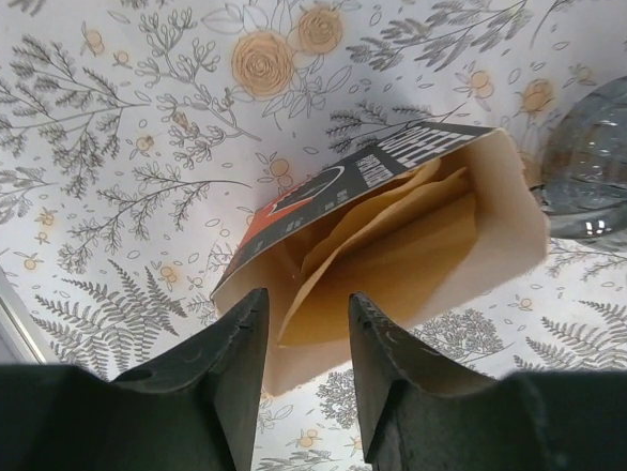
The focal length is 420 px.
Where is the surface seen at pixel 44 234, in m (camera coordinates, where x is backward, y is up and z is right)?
(-0.307, 0.000, -0.200)

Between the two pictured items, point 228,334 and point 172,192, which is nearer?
point 228,334

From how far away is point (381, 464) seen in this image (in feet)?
0.280

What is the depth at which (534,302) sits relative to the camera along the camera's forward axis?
12.13 inches

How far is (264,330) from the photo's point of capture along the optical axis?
0.139 meters

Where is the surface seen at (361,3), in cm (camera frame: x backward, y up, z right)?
(-25.1, 13.9, 2.9)

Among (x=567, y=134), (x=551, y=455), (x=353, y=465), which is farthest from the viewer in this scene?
(x=353, y=465)

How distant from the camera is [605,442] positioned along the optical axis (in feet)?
0.098

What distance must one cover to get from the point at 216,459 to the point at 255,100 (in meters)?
0.237

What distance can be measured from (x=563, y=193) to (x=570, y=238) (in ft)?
0.163

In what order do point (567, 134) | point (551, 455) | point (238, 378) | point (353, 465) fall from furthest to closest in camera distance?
point (353, 465)
point (567, 134)
point (238, 378)
point (551, 455)

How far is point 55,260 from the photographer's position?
12.32 inches

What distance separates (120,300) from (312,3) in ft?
0.825

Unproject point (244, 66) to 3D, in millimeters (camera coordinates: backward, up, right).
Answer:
(-265, 107, -44)

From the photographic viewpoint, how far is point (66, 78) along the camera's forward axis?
0.890 feet

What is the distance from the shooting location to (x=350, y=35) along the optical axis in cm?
25.7

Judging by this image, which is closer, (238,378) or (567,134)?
(238,378)

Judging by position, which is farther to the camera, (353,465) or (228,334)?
(353,465)

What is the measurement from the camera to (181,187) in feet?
0.955

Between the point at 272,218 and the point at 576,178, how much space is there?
0.176m

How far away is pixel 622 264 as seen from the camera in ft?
0.974

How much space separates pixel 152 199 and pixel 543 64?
271 millimetres

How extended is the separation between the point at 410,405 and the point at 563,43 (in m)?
0.276
